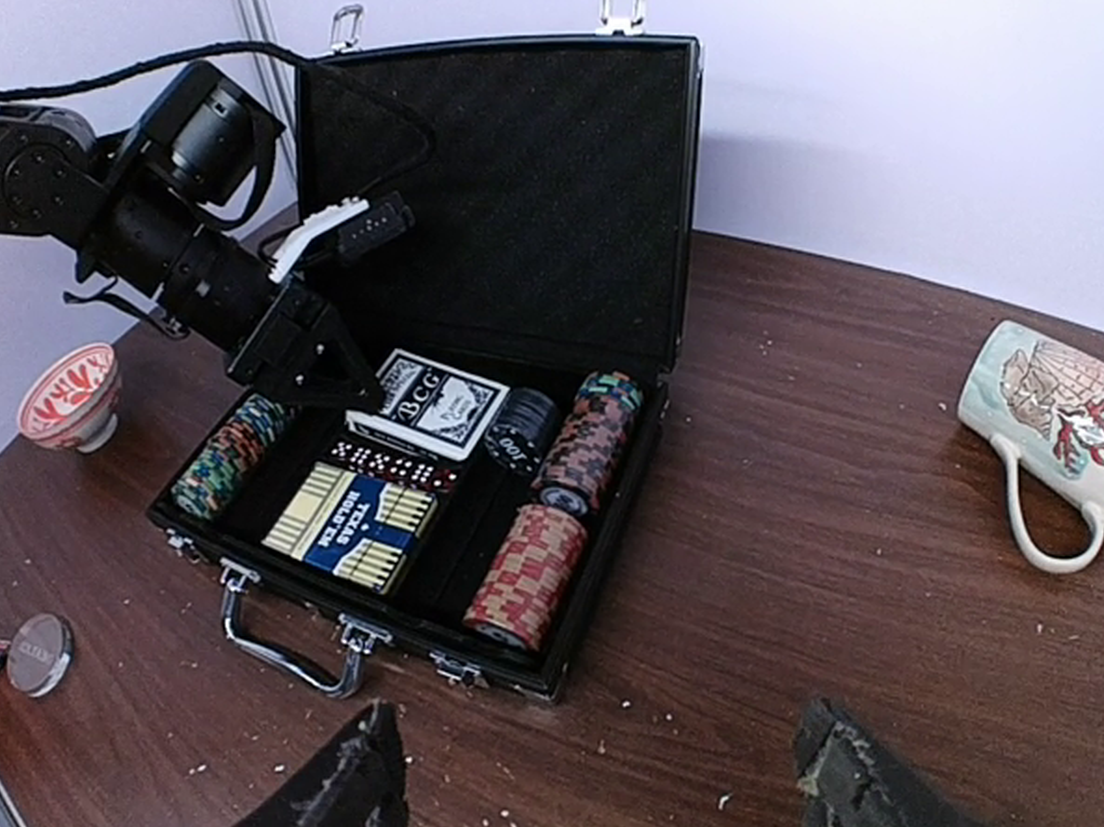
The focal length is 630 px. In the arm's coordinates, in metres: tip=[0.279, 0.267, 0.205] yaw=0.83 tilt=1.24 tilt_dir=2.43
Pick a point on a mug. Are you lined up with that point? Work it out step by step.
Mug: at (1062, 416)
Spot straight below the gripper: below the image
Error right in the image ≈ 0.256 m
Error up in the image ≈ 0.177 m
Image right, in the arm's axes = (cos(yaw), sin(yaw)) = (cos(0.83), sin(0.83)) = (0.675, 0.738)
Image up, in the arm's axes = (-sin(yaw), cos(yaw)) = (-0.738, 0.675)
Move = error right × image right + error up × image up = 0.256 × (0.675, 0.738) + 0.177 × (-0.738, 0.675) = (0.042, 0.308) m
Goal = tip + move = (0.279, 0.267) + (0.042, 0.308) = (0.321, 0.575) m
Distance to move = √(0.042² + 0.308²) = 0.311 m
Lined up (within 0.02 m)? 0.311 ≥ 0.02, so no
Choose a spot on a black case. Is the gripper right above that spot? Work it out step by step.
Black case: at (537, 274)
Spot straight below the gripper: below the image
Error right in the image ≈ -0.046 m
Error up in the image ≈ 0.325 m
Image right, in the arm's axes = (cos(yaw), sin(yaw)) = (cos(0.83), sin(0.83)) = (0.675, 0.738)
Image up, in the arm's axes = (-sin(yaw), cos(yaw)) = (-0.738, 0.675)
Move = error right × image right + error up × image up = -0.046 × (0.675, 0.738) + 0.325 × (-0.738, 0.675) = (-0.271, 0.185) m
Goal = tip + move = (0.279, 0.267) + (-0.271, 0.185) = (0.008, 0.452) m
Distance to move = √((-0.271)² + 0.185²) = 0.328 m
Lined up (within 0.02 m)? 0.328 ≥ 0.02, so no
